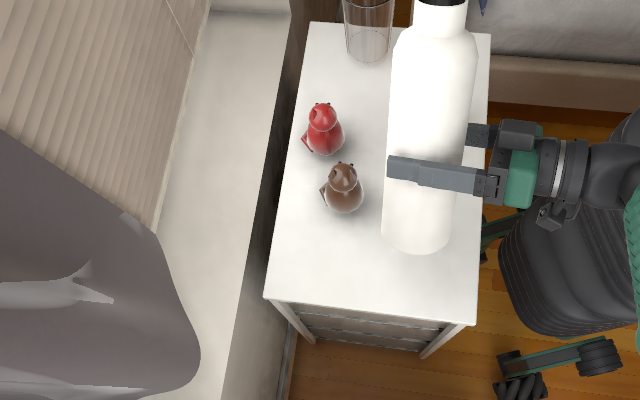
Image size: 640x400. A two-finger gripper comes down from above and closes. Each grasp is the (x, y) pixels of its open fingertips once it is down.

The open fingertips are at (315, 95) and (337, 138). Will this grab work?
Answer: Yes

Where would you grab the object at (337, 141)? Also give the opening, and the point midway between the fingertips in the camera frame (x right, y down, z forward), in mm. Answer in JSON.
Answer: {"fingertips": [[303, 111], [347, 122]], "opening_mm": 67, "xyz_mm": [8, -120, 832]}

